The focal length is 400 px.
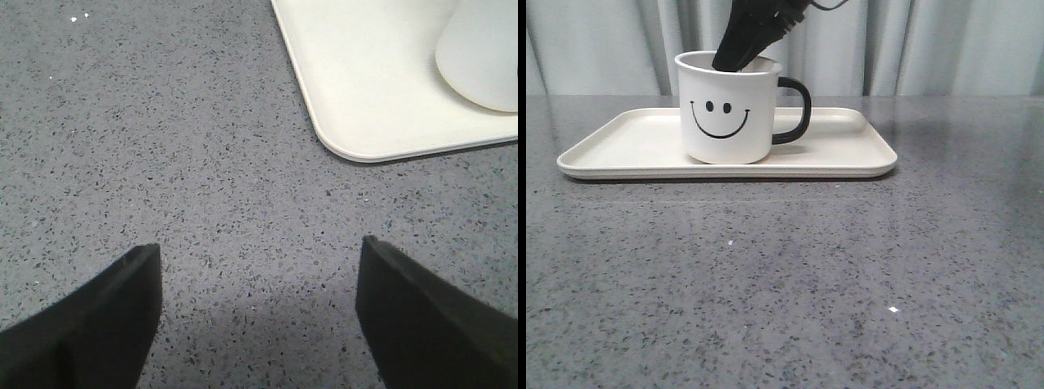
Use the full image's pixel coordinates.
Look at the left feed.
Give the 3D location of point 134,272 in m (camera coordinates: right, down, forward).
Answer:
(-0.029, 0.023, 0.094)

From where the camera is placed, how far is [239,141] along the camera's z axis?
10.89 inches

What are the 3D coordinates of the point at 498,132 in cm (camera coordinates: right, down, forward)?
(16.5, -3.0, 27.7)

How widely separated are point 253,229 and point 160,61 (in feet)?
0.559

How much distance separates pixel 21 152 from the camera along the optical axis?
27.3 cm

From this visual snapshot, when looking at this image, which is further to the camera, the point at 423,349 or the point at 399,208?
the point at 399,208

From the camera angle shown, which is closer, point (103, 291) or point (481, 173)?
point (103, 291)

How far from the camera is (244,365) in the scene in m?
0.197

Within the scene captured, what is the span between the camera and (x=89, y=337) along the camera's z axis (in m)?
0.074

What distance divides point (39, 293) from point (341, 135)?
8.20 inches

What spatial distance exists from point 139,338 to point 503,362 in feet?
0.248

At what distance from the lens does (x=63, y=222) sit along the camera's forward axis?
242mm

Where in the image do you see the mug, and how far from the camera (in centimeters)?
[485,57], 25.9 centimeters

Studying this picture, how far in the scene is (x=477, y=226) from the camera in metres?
0.239

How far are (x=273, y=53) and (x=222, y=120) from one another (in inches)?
3.29

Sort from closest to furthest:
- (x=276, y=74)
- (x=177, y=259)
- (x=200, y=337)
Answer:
(x=200, y=337)
(x=177, y=259)
(x=276, y=74)

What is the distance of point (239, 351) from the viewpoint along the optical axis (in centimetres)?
20.1

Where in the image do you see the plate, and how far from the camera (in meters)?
(364, 81), 0.308 meters

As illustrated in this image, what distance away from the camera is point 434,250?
0.230m
